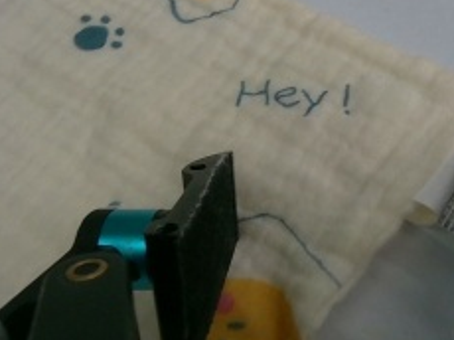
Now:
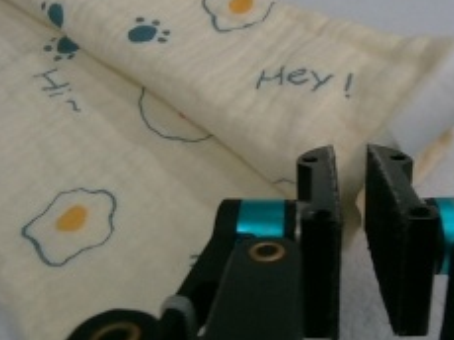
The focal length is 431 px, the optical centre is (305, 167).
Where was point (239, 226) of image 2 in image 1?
on the gripper
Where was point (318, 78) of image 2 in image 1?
moved
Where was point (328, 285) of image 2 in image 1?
on the gripper
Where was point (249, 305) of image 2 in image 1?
on the gripper
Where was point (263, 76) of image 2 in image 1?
moved
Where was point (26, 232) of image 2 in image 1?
out of view
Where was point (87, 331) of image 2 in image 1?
on the gripper
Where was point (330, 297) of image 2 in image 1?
on the gripper
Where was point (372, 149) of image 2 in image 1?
on the gripper
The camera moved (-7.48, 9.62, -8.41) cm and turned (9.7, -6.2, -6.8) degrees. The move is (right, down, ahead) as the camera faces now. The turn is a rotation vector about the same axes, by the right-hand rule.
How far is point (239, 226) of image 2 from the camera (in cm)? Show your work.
In image 1: it moves with the camera, so can't triangulate
Depth by eye ~ 7.8 cm
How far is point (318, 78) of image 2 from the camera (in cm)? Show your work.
In image 1: it moved, so can't triangulate
Depth by eye ~ 11.6 cm
